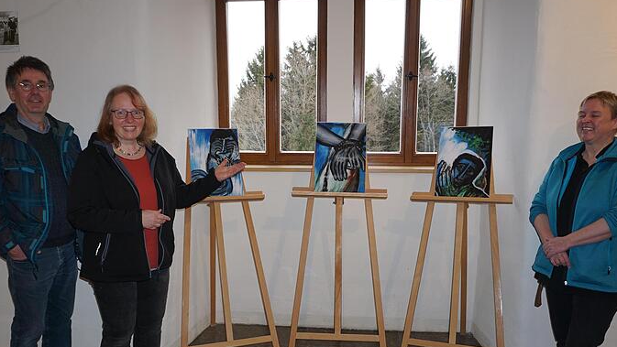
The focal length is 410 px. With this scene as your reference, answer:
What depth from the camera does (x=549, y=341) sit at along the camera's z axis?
2.48 metres

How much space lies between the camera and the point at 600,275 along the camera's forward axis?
5.94 ft

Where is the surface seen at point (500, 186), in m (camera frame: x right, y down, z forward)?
(1.34, 0.09, 2.85)

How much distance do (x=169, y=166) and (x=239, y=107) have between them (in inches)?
55.9

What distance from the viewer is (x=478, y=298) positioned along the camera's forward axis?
317 centimetres

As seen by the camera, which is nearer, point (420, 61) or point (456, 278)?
point (456, 278)

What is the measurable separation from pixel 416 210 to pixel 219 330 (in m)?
1.85

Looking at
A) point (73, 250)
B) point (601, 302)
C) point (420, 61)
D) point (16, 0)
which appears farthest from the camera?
point (420, 61)

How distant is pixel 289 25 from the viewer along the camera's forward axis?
10.8ft

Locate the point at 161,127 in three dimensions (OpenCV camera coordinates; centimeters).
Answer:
(-97, -30, 273)

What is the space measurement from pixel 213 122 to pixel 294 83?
745 millimetres

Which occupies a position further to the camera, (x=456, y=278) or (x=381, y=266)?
(x=381, y=266)

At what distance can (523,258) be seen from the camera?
2505mm

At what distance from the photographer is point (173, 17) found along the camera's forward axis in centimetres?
284

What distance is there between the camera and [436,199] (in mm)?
2615

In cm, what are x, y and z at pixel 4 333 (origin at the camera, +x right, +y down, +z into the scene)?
(-205, 108, 280)

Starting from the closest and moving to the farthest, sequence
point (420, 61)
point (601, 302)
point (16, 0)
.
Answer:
point (601, 302) → point (16, 0) → point (420, 61)

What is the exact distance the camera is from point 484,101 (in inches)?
120

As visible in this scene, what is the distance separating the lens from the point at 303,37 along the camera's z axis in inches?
129

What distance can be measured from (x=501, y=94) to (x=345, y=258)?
1.66 metres

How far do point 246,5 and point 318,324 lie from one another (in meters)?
2.66

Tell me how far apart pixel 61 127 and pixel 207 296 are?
1.84 meters

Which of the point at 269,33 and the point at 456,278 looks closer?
the point at 456,278
